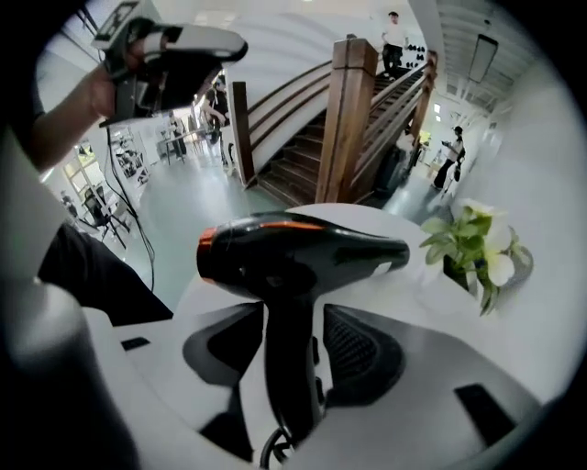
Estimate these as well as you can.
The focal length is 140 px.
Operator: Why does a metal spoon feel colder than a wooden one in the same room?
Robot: Metal conducts heat away from your hand faster than wood does.
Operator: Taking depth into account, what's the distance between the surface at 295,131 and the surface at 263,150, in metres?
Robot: Around 0.59 meters, point to point.
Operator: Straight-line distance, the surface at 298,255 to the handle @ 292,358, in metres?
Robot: The distance is about 0.08 meters.
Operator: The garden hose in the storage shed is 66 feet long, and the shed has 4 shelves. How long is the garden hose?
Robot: 66 feet
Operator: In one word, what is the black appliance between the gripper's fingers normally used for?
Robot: Drying
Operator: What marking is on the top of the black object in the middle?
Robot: An orange stripe
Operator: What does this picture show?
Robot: A black hair dryer is held upright between gripper fingers by a white table, with a flower plant, a wooden staircase and a few people in the background.
